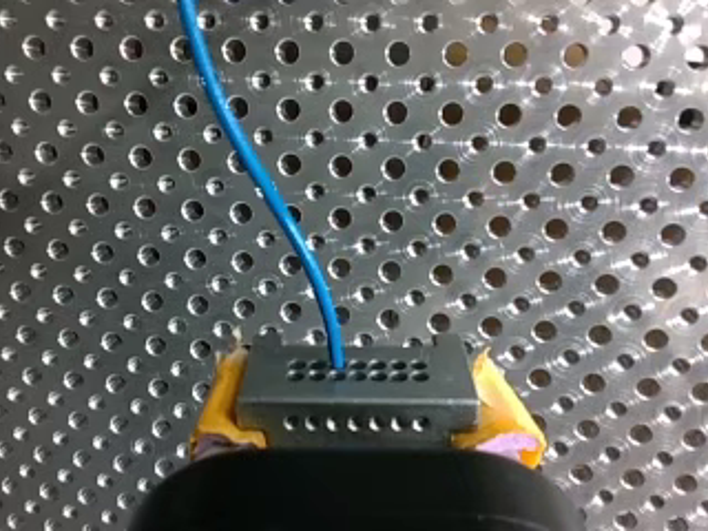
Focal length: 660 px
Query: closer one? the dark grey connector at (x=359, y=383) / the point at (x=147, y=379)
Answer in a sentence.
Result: Comparing the dark grey connector at (x=359, y=383) with the point at (x=147, y=379), the nearer to the camera is the dark grey connector at (x=359, y=383).
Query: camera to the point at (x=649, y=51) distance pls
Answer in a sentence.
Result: In this image, the depth of the point at (x=649, y=51) is roughly 8.9 inches.
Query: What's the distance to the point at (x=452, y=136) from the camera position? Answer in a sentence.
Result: The estimated depth of the point at (x=452, y=136) from the camera is 9.6 inches.
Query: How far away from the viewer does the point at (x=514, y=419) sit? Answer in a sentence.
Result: The depth of the point at (x=514, y=419) is 4.5 inches.
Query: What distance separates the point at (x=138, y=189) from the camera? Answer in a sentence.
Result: In this image, the depth of the point at (x=138, y=189) is roughly 10.5 inches.
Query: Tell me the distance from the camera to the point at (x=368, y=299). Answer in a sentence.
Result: The point at (x=368, y=299) has a depth from the camera of 10.5 inches.
